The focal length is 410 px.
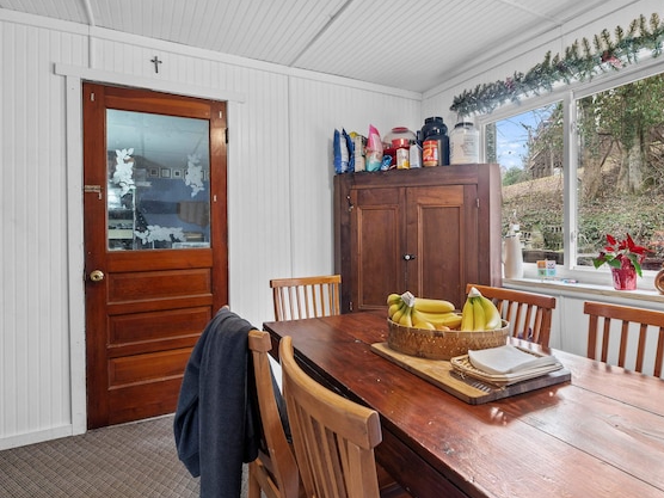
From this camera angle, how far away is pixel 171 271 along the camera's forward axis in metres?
2.79

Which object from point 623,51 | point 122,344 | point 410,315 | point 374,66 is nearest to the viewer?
point 410,315

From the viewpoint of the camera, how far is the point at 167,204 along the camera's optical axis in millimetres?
2801

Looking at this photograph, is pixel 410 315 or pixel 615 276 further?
pixel 615 276

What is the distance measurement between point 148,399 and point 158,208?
1.27 m

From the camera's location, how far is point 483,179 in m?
2.72

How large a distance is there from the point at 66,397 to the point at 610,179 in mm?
3573

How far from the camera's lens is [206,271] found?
290cm

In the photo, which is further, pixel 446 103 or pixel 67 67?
pixel 446 103

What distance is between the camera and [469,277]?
276 centimetres

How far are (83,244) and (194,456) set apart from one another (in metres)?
1.76

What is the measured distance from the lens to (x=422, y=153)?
9.90ft

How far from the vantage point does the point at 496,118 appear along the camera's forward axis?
3173 mm

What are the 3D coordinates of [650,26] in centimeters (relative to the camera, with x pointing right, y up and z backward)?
(166, 116, -207)

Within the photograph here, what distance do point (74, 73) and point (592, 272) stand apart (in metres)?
3.40

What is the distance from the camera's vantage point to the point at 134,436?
249cm

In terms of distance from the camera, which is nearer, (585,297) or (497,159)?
(585,297)

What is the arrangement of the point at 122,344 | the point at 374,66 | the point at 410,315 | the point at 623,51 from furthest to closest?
the point at 374,66
the point at 122,344
the point at 623,51
the point at 410,315

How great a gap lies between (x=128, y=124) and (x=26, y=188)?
69cm

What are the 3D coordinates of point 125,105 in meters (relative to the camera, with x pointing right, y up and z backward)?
(-1.33, 0.92, -2.66)

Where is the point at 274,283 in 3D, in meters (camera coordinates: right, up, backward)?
(-0.33, -0.20, -2.35)

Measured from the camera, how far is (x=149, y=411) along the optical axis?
8.90ft

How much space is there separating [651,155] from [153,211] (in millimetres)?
3050
